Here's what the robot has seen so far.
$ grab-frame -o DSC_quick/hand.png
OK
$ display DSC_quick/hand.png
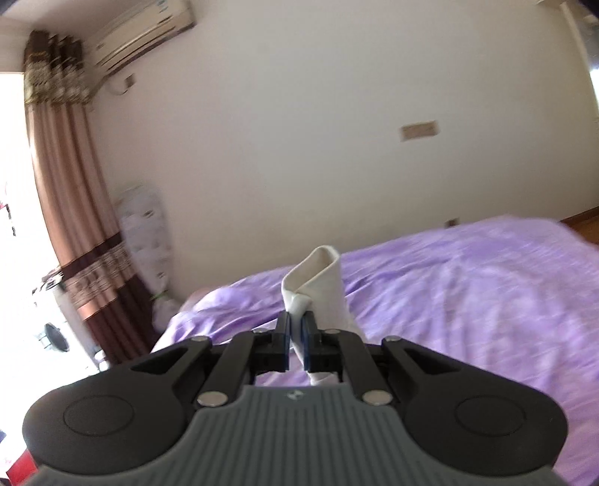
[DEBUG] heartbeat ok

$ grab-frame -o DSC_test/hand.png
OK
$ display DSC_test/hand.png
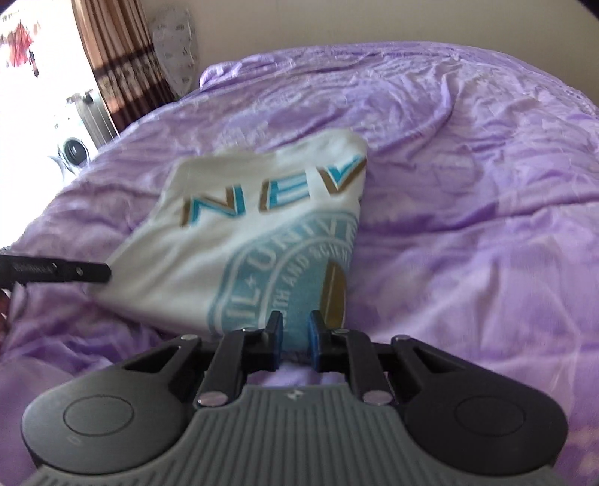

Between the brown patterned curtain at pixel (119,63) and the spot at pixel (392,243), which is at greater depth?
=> brown patterned curtain at pixel (119,63)
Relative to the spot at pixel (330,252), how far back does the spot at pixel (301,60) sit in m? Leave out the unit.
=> 0.70
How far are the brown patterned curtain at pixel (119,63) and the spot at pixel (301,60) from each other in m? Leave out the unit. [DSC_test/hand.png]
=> 1.19
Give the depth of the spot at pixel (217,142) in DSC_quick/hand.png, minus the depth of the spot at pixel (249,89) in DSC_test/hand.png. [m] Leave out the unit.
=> 1.00
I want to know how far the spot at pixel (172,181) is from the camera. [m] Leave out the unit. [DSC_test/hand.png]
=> 0.33
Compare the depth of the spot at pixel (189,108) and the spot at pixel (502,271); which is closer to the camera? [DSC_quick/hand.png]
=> spot at pixel (502,271)
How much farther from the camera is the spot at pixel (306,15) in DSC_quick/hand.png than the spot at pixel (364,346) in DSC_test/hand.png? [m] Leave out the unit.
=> 1.21
